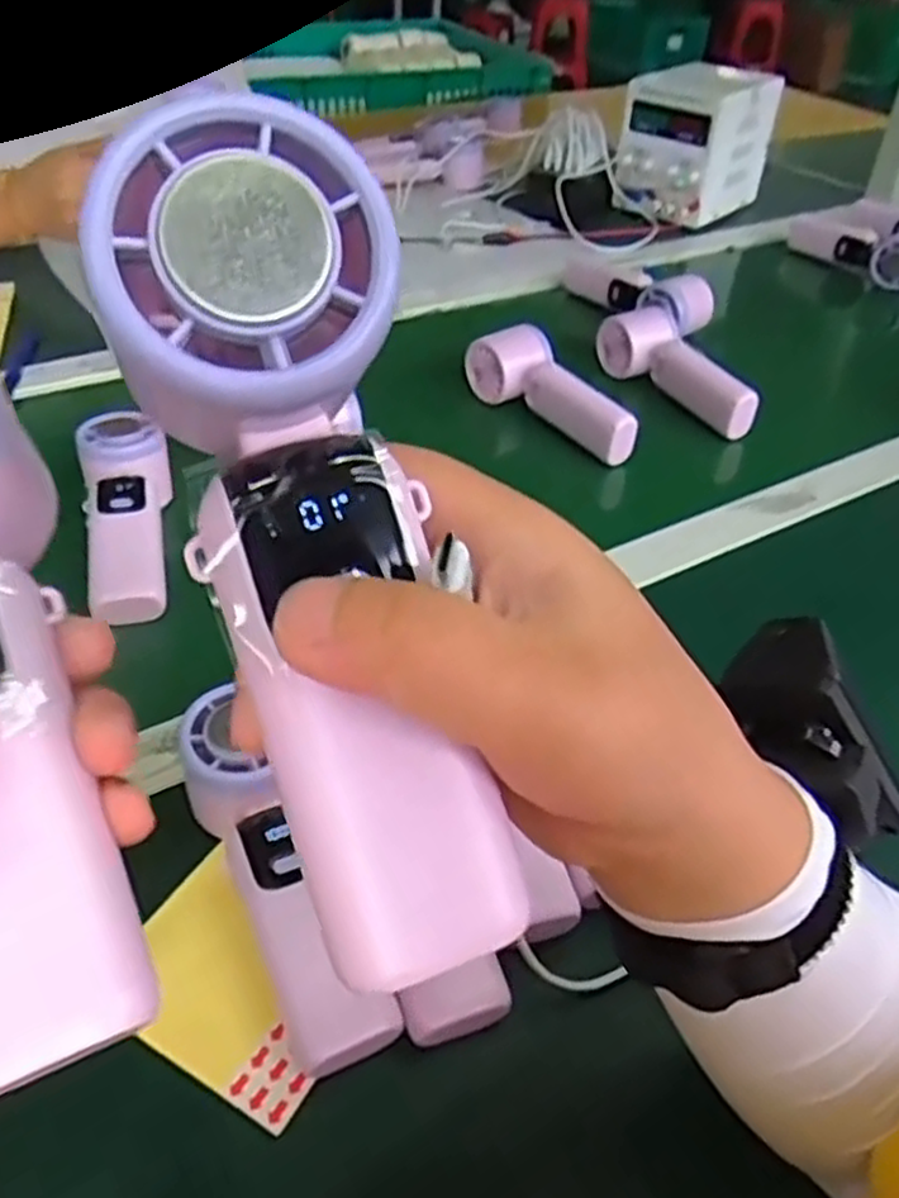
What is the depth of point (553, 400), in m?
0.709
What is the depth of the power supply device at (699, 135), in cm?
118.2
